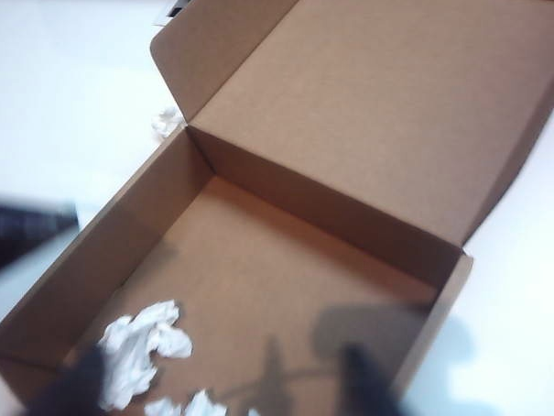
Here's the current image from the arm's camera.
Give the lateral move that would center the gripper on the box at pixel x=365, y=113.
Options: right: 6.6 cm | left: 6.6 cm
-> right: 6.6 cm
Is the small white scrap at pixel x=129, y=338 inside 9.7 cm of the manipulator's finger tips?
Options: Yes | No
-> No
How much does the wrist need to advance for the fingertips to be even with the box at pixel x=365, y=113?
Options: 8.3 cm | 12.3 cm | 18.3 cm | 5.6 cm
-> 18.3 cm
